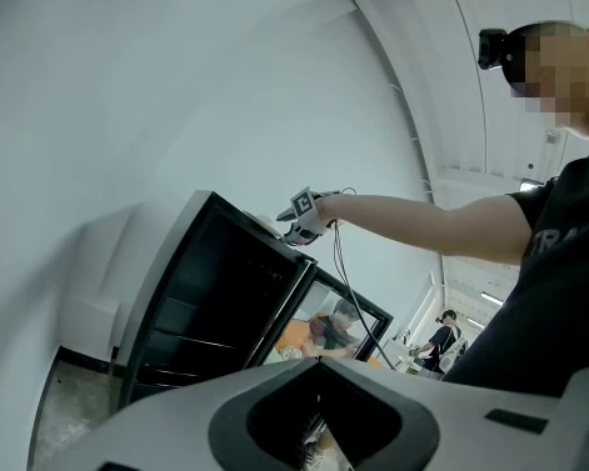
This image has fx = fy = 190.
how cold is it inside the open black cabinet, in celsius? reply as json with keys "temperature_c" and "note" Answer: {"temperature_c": null, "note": "can't tell the temperature from a photo"}
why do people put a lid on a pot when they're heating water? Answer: a lid traps heat and steam, so the water boils sooner and uses less energy.
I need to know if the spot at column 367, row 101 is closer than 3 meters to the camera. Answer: yep
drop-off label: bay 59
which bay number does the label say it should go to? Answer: the label says it should go to bay 59.
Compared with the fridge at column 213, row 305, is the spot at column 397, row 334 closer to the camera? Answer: nope
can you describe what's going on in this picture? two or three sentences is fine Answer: a person in a black t-shirt is reaching out with a device strapped to their hand, over a dark cabinet that looks like a small fridge with its glass door open. the walls and ceiling are white, and another person in dark clothes is visible in the background. part of the gripper holding the camera shows along the bottom.
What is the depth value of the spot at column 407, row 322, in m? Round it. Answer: 3.1 meters
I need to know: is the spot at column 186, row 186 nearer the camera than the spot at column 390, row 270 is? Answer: yep
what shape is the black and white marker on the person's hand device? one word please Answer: square
